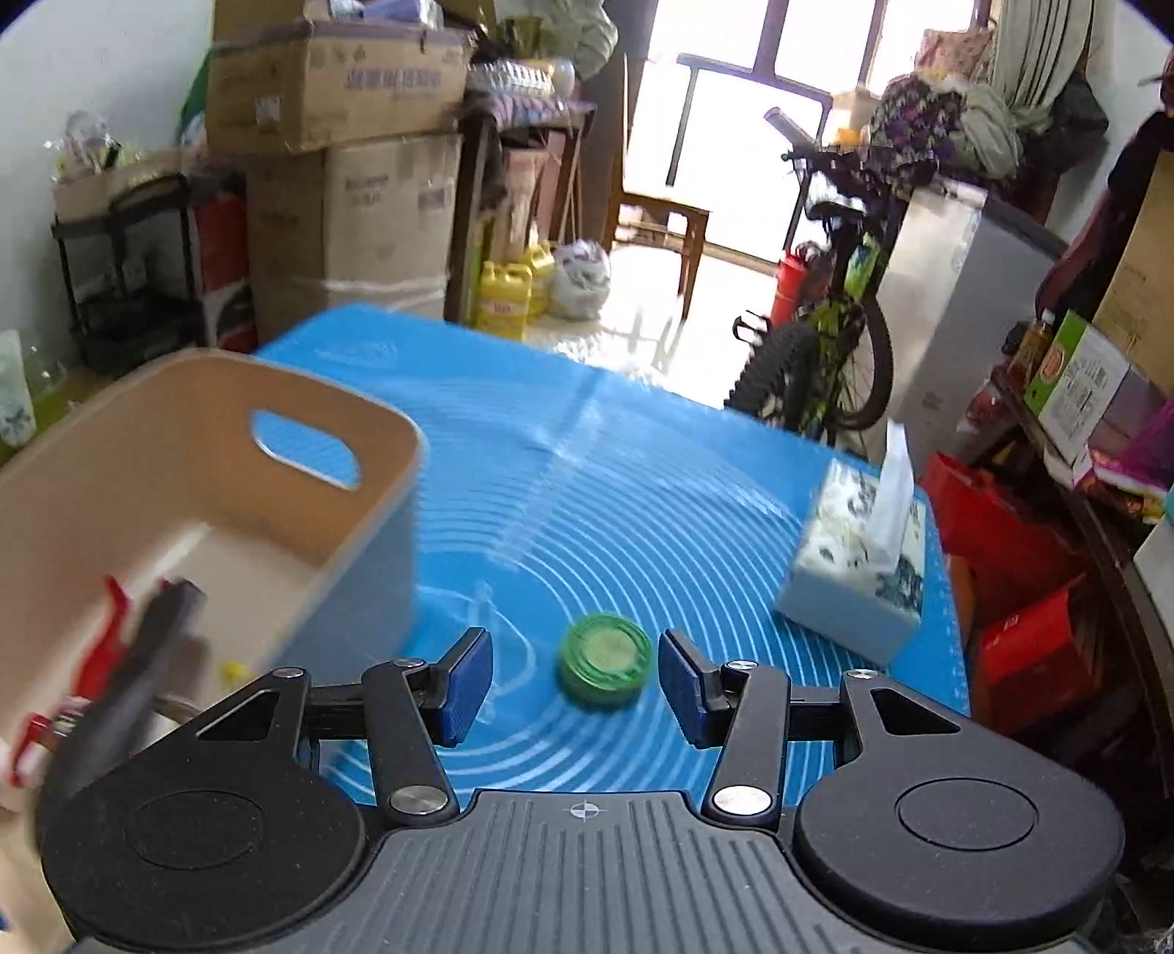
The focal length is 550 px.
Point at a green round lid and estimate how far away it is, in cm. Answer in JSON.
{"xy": [606, 658], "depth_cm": 27.3}
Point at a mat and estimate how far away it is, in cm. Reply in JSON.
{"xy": [660, 470], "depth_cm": 42.8}
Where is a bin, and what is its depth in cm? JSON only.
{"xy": [221, 470], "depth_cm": 28.9}
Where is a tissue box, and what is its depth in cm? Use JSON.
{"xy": [859, 572], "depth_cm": 29.9}
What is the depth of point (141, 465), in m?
0.245
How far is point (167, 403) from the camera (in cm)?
24.7
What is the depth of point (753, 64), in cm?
200.8
